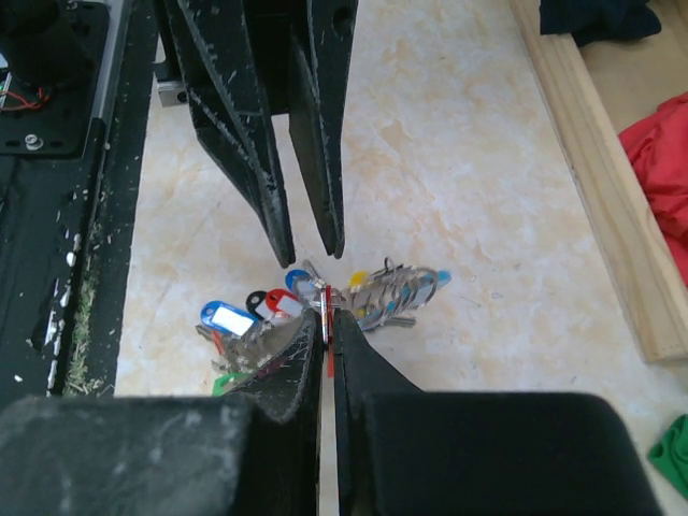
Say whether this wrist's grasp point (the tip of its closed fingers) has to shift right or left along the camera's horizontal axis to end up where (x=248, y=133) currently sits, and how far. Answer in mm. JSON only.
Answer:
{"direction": "left", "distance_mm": 27}

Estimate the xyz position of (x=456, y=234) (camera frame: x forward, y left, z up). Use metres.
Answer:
(0.389, -0.104, 0.025)

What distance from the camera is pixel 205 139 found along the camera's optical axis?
180 millimetres

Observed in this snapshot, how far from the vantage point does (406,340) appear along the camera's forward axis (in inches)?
13.50

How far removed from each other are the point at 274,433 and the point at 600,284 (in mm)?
424

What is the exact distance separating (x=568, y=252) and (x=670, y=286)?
85 millimetres

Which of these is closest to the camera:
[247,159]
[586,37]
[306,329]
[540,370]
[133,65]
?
[306,329]

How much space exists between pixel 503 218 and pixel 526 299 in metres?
0.081

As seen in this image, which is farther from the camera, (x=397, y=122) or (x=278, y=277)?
(x=397, y=122)

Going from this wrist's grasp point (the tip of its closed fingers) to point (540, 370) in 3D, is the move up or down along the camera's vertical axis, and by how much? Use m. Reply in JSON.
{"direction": "down", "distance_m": 0.070}

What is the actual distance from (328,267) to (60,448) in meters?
0.331

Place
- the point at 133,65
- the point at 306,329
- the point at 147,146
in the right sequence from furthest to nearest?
the point at 133,65, the point at 147,146, the point at 306,329

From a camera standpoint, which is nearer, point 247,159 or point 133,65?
point 247,159

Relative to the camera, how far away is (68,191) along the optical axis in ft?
1.178

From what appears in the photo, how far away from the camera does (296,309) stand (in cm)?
34.0

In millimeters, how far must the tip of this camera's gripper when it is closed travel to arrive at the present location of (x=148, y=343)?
226

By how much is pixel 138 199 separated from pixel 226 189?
0.076 m

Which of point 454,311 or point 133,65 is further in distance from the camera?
point 133,65

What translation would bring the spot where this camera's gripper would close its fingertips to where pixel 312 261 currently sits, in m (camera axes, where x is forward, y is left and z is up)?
(0.213, 0.023, 0.020)

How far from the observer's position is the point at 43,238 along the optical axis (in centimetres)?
34.0

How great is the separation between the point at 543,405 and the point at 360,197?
36.7cm

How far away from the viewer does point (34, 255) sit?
333 mm

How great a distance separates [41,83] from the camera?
379 mm

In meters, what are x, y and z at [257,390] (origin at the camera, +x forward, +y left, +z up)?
(0.079, 0.016, -0.024)

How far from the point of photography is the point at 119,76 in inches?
16.85

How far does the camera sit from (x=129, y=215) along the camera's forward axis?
0.376 meters

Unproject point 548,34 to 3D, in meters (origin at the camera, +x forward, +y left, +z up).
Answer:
(0.457, -0.225, 0.249)
